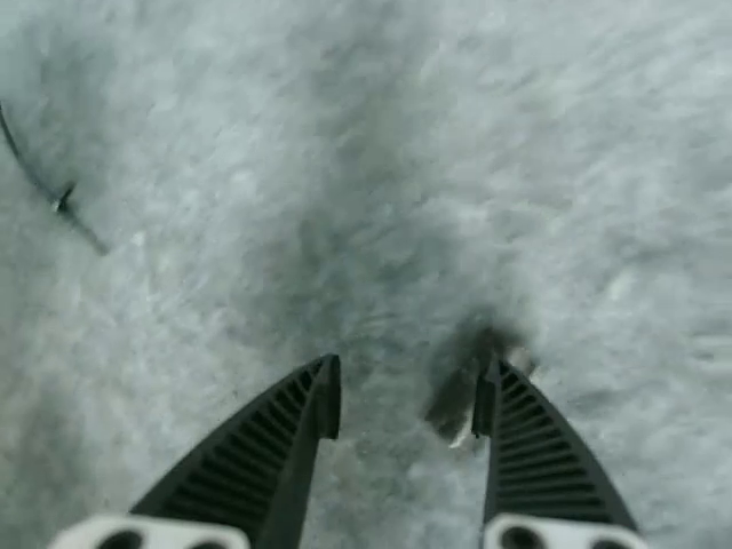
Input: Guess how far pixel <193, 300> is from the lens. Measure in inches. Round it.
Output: 7 inches
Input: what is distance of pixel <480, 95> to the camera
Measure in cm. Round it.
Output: 17 centimeters
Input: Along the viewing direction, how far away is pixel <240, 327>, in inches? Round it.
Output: 7 inches
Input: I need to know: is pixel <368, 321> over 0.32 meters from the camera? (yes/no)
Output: no
